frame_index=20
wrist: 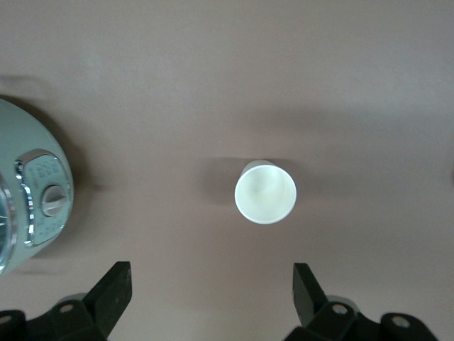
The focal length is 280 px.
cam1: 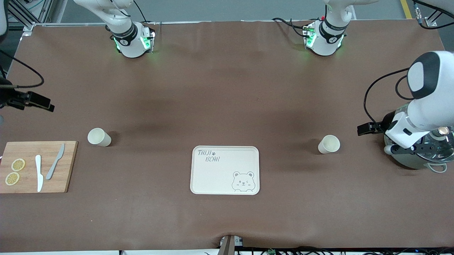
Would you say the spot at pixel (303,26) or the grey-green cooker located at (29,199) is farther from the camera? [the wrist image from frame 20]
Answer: The spot at pixel (303,26)
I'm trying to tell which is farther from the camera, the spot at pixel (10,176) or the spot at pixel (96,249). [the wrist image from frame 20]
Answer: The spot at pixel (96,249)
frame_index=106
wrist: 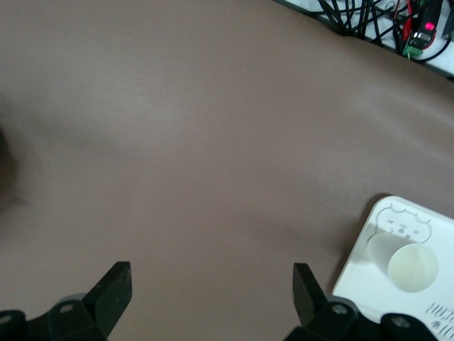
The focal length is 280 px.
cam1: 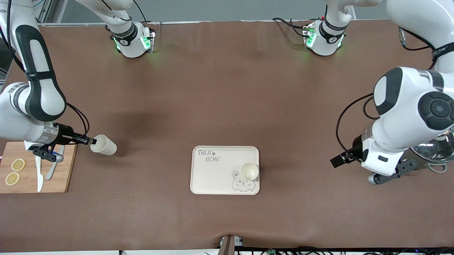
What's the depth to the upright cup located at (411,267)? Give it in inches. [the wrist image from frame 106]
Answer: 15.4 inches
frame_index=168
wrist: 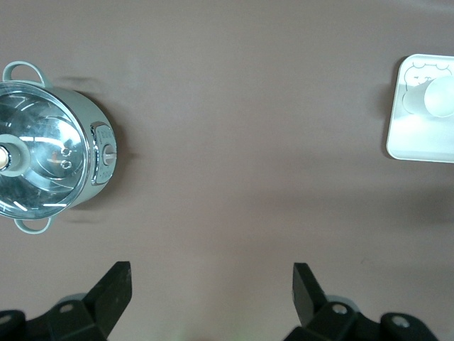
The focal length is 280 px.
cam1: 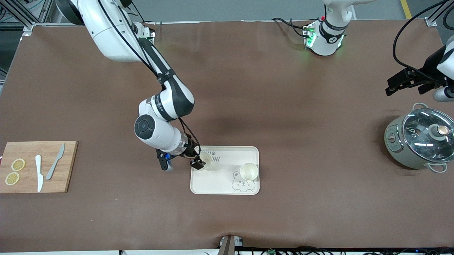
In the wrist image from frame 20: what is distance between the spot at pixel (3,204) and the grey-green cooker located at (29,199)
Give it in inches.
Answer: 1.0 inches
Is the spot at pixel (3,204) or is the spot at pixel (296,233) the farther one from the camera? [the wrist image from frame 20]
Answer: The spot at pixel (296,233)
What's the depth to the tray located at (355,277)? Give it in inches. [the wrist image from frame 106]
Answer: 18.8 inches
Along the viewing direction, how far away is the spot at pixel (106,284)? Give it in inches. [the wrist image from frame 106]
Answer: 5.0 inches
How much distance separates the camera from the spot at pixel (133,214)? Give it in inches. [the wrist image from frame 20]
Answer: 17.5 inches
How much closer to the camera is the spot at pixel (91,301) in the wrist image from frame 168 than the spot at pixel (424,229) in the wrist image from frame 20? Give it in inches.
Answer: 13.0 inches
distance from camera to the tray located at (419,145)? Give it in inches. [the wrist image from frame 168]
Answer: 23.9 inches
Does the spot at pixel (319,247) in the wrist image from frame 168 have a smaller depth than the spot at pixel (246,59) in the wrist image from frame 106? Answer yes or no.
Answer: No
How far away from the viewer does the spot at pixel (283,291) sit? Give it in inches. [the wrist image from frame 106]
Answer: 19.1 inches
